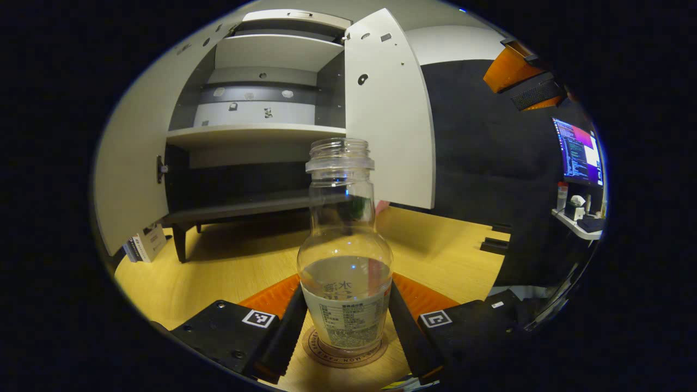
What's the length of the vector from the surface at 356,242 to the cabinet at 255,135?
~42 centimetres.
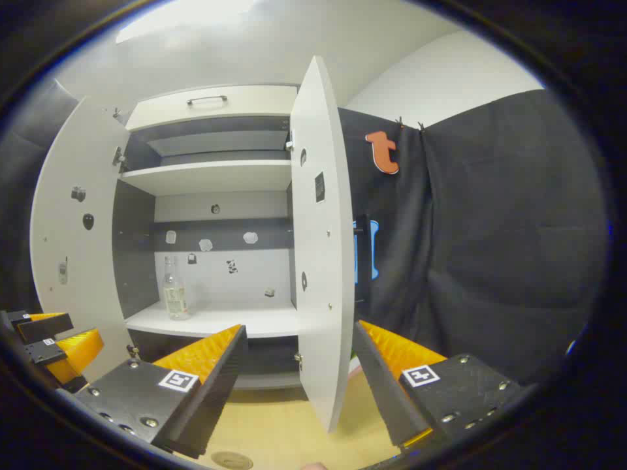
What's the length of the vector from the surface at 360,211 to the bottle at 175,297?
~81 centimetres.
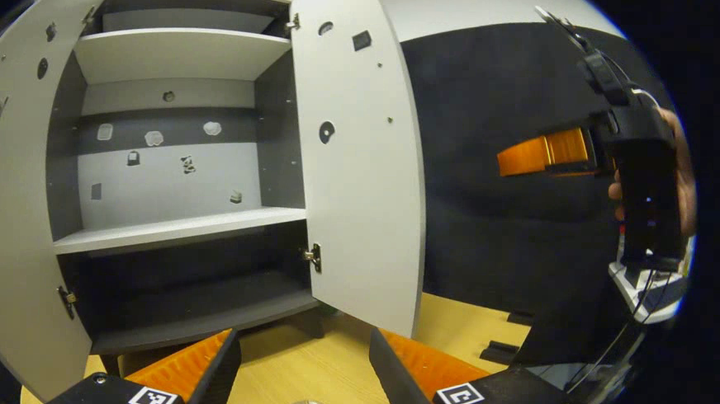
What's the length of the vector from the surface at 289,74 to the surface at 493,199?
~99 centimetres.
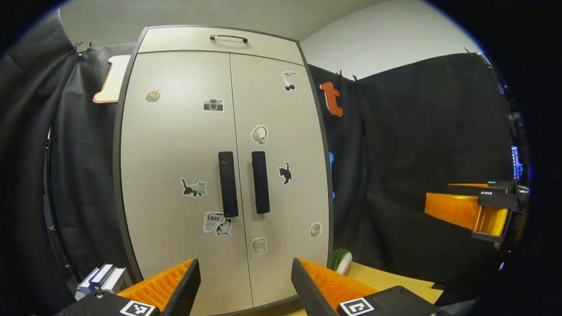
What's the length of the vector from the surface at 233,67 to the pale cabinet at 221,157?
~26 centimetres.
